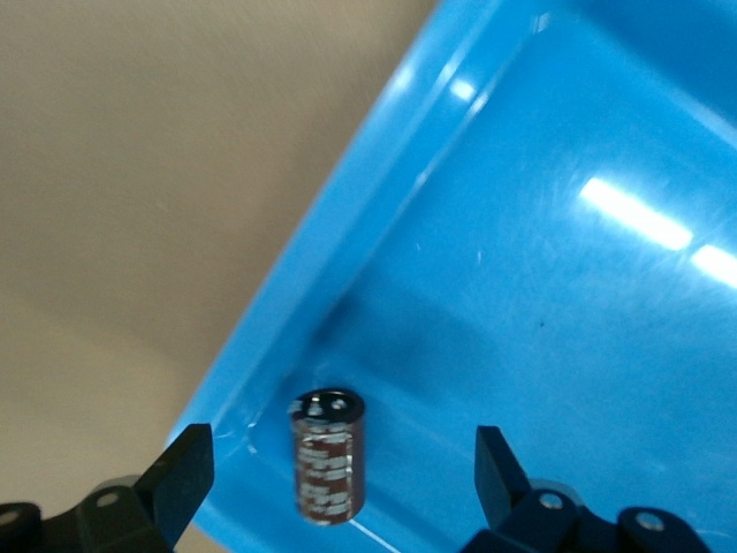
Work out how far the capacitor is from the camera's viewpoint. I need it in m. Answer: About 0.160 m
Give the true size of the capacitor along its longest axis. I need it in m. Answer: About 0.050 m
In this image, is the capacitor narrower than 0.01 m? Reply YES or NO. Answer: NO
